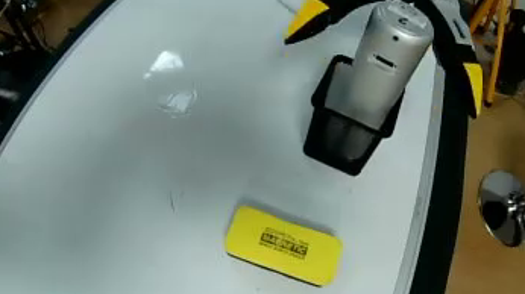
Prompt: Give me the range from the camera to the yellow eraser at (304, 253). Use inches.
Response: Approx. 11.7 in

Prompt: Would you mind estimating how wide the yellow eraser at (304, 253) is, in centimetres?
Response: Approx. 4.8 cm

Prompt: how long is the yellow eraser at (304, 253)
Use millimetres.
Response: Approx. 109 mm

